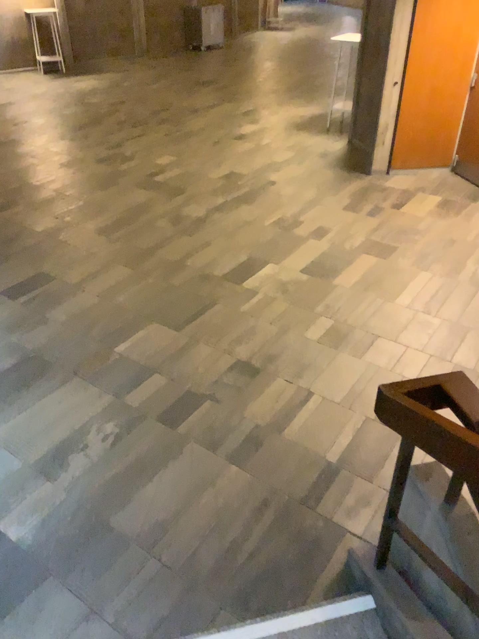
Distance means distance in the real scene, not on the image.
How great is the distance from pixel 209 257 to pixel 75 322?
4.30ft

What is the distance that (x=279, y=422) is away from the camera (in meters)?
2.94

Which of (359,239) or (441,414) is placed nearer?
(441,414)

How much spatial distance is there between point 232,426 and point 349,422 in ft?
2.13

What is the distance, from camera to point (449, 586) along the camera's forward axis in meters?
1.54

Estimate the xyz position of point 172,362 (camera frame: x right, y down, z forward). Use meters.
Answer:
(-0.42, 0.31, 3.37)

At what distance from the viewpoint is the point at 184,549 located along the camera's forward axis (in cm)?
231

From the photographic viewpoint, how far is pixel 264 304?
3.92m

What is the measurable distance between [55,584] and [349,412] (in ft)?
5.59

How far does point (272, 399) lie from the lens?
3090mm

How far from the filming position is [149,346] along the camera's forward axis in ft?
11.5

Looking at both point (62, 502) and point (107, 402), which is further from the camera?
point (107, 402)

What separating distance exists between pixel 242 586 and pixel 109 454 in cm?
97

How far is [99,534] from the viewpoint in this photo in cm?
237

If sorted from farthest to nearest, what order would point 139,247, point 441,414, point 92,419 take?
1. point 139,247
2. point 92,419
3. point 441,414

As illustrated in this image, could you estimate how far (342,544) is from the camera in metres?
2.33

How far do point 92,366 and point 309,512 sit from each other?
5.33 ft

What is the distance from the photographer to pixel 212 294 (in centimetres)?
403

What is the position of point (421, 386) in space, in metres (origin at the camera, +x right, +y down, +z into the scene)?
(0.61, 0.25, 1.75)

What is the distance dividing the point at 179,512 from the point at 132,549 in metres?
0.27

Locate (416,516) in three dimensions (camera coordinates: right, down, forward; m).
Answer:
(0.67, 0.77, 1.99)

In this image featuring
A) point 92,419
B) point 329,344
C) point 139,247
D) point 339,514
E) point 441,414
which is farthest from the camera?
point 139,247
